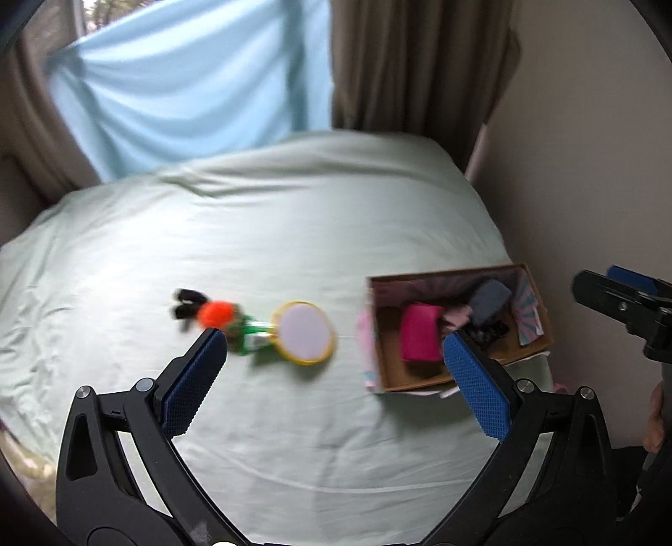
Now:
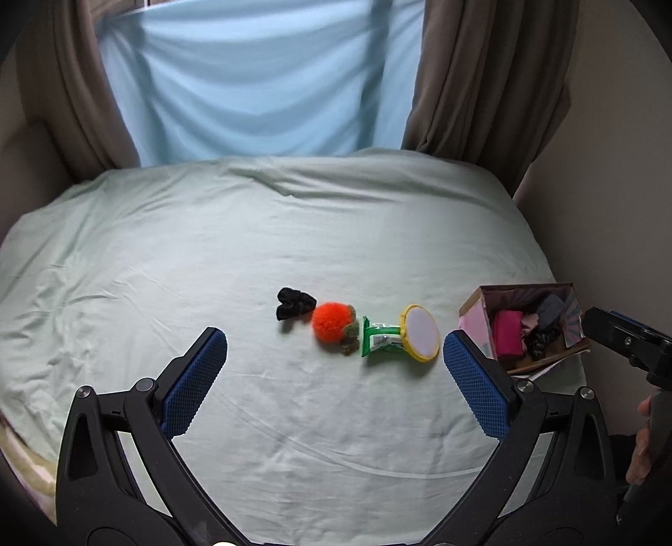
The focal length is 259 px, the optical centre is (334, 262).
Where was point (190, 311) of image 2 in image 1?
[118, 316]
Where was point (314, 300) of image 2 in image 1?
[207, 299]
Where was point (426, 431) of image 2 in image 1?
[315, 441]
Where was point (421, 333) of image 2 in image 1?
[303, 333]
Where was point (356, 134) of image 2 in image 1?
[289, 121]
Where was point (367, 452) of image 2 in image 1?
[252, 453]
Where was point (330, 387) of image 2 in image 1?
[218, 384]
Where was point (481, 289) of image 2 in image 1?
[371, 281]
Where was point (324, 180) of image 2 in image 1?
[236, 176]
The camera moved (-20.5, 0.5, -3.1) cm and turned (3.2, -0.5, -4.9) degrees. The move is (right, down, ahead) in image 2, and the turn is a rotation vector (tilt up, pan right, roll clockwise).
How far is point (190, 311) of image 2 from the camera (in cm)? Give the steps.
Match in image 1: (118, 316)
Lens distortion: too large to triangulate
Estimated depth ≈ 44.7 cm
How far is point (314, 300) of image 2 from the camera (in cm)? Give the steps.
Match in image 1: (207, 299)
Lens distortion: too large to triangulate
Estimated depth ≈ 47.5 cm
